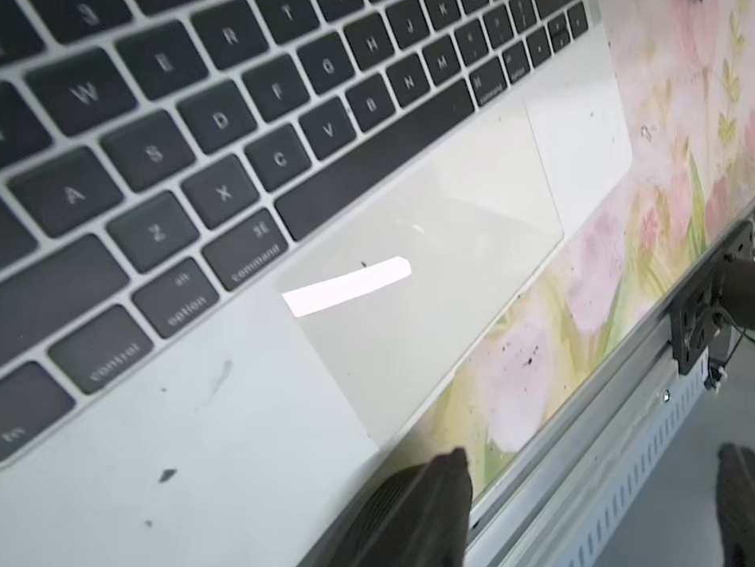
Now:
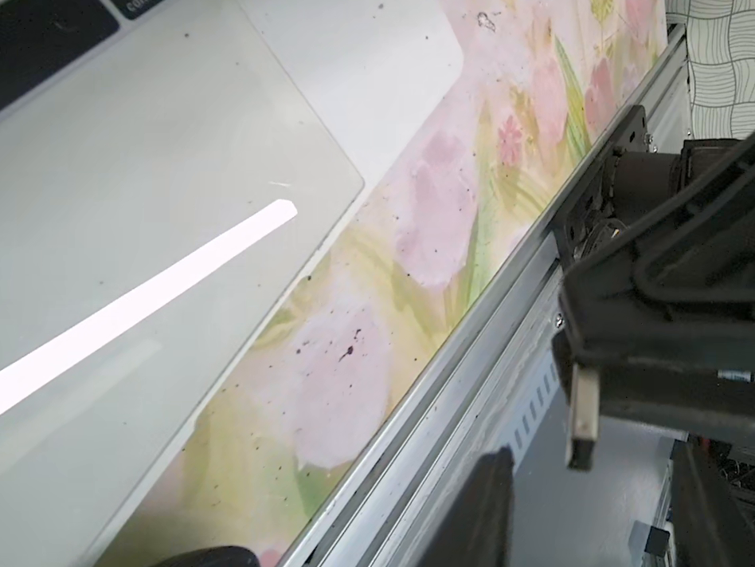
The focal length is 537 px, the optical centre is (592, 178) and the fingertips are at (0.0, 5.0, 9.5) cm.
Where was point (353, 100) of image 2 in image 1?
[567, 176]
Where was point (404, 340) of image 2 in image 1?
[560, 368]
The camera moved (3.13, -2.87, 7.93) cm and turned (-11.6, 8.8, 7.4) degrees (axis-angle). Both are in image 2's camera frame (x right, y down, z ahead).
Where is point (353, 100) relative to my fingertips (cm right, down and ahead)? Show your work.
In image 1: (567, 176)
Lens distortion: small
With the camera's turn undone = (567, 176) rotated by (11.6, -8.8, -7.4) degrees = (474, 74)
Shift in x = 474 - 353 = 121 px
Pixels from centre = 474 - 592 = -118 px
Depth = (focal length × move right - pixels from centre × move ahead) / shift = (537 × 3.13 - (-118) × 7.93) / 121 = (1680.81 - (-935.74)) / 121 = 2616.55 / 121 = 21.6 cm
Right of the camera ≈ -9.7 cm
Down from the camera ≈ -2.9 cm
Offset = (right, down, depth) - fingertips = (-9.7, -2.9, 21.6) - (0.0, 5.0, 9.5) = (-9.7, -7.9, 12.1) cm
Between the fingers? no
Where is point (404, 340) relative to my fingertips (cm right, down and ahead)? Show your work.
In image 1: (560, 368)
Lens distortion: small
With the camera's turn undone = (560, 368) rotated by (11.6, -8.8, -7.4) degrees = (497, 262)
Shift in x = 497 - 404 = 93 px
Pixels from centre = 497 - 592 = -95 px
Depth = (focal length × move right - pixels from centre × move ahead) / shift = (537 × 3.13 - (-95) × 7.93) / 93 = (1680.81 - (-753.35)) / 93 = 2434.16 / 93 = 26.2 cm
Right of the camera ≈ -9.2 cm
Down from the camera ≈ 7.4 cm
Offset = (right, down, depth) - fingertips = (-9.2, 7.4, 26.2) - (0.0, 5.0, 9.5) = (-9.2, 2.4, 16.7) cm
Between the fingers? no
